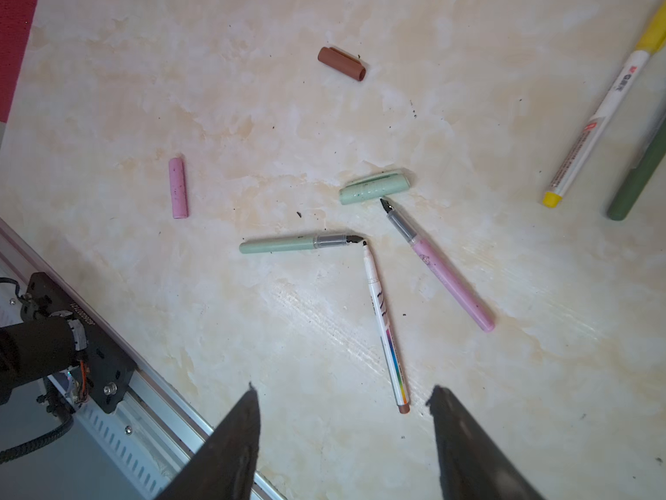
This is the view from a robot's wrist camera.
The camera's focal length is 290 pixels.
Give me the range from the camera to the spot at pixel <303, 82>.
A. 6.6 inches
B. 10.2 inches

B

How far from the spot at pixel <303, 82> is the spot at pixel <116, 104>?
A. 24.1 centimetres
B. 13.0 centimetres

A

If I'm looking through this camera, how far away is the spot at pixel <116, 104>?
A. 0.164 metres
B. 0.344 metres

B

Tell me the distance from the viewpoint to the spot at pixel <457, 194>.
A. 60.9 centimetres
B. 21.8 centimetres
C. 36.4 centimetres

B

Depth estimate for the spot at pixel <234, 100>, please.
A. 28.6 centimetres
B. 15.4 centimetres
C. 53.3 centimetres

A

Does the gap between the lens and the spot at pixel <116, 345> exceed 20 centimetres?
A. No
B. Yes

B

